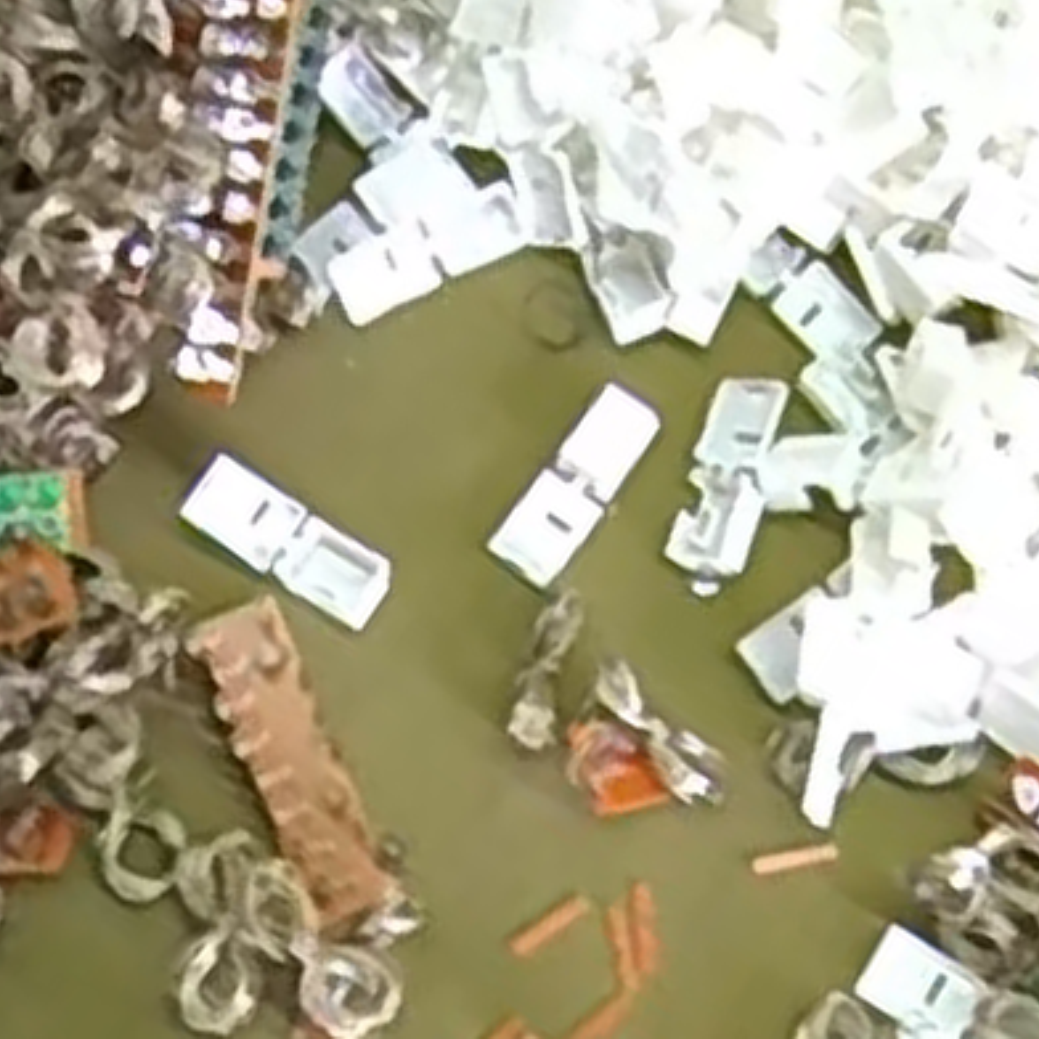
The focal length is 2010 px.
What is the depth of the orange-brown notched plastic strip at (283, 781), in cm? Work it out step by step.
Edges: (226, 610), (359, 923)
Actual size ≈ 8.5 cm
Size in the image = √((359 - 226)² + (923 - 610)²) = 340 px
Depth = focal length · actual size / size in the image = 2010 · 8.5 / 340 = 50.2 cm
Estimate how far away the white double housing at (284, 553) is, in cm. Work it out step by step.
Edges: (194, 482), (380, 604)
Actual size ≈ 5.7 cm
Size in the image = √((380 - 194)² + (604 - 482)²) = 222 px
Depth = focal length · actual size / size in the image = 2010 · 5.7 / 222 = 51.6 cm
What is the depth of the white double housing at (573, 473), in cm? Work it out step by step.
Edges: (641, 399), (513, 571)
Actual size ≈ 5.7 cm
Size in the image = √((641 - 513)² + (571 - 399)²) = 214 px
Depth = focal length · actual size / size in the image = 2010 · 5.7 / 214 = 53.5 cm
